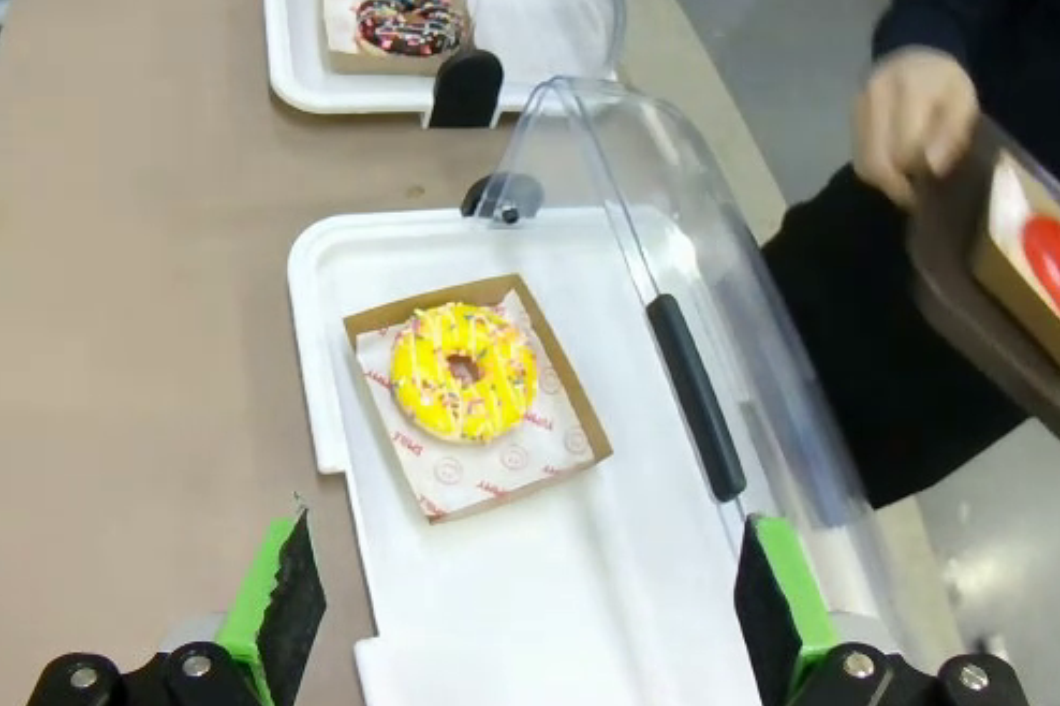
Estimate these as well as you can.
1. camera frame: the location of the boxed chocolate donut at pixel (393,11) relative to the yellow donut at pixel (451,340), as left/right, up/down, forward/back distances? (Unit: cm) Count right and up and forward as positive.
(-6.4, 27.8, 13.9)
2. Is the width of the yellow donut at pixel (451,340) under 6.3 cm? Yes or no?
No.
